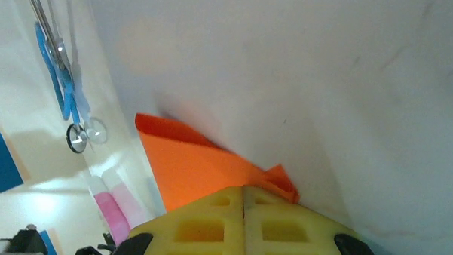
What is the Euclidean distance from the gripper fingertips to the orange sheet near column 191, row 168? 3.0 cm
